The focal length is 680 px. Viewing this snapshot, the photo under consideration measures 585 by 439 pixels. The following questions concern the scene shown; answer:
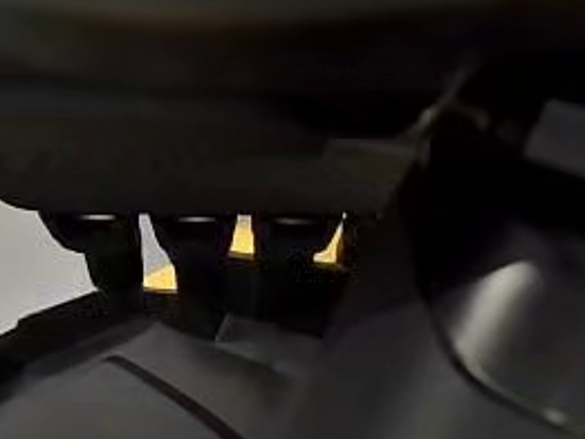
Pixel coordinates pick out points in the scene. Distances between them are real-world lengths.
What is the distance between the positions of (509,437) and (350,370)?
0.02m

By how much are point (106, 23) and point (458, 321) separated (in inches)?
1.36

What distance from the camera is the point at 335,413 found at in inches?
2.44

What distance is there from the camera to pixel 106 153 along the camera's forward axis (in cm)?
6.5

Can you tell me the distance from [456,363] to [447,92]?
2.1 cm

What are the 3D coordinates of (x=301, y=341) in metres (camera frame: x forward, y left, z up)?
(0.175, -0.002, -0.032)

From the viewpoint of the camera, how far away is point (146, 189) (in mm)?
77

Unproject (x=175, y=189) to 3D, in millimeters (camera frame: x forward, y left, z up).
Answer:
(77, 13, 3)

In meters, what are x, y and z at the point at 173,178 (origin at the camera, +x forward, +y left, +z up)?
(0.073, 0.013, 0.004)

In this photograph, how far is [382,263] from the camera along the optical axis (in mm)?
62

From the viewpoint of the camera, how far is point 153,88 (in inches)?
2.23

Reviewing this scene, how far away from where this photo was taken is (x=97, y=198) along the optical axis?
8.3 cm

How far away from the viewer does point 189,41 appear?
53 millimetres

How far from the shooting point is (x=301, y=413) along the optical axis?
6.8 centimetres

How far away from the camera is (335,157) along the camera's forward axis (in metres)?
0.07

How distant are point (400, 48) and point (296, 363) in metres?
0.12

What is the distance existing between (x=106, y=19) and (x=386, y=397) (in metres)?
0.04
